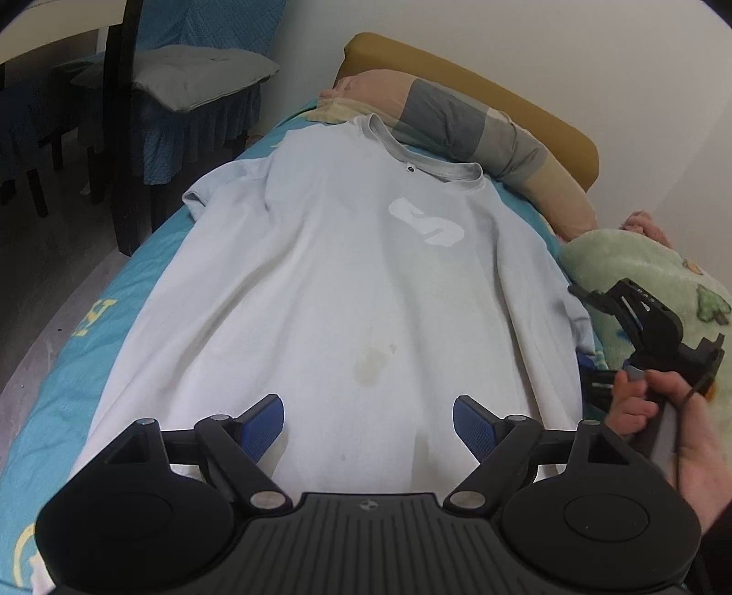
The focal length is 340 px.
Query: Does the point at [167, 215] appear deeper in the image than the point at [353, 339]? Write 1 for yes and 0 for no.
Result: 1
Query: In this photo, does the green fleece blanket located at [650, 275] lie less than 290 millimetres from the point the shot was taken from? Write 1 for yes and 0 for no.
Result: 0
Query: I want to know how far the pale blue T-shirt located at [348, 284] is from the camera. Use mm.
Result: 283
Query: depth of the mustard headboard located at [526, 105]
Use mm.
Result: 790
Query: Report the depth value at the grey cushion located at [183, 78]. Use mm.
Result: 486
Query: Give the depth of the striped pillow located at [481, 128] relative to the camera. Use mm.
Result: 586
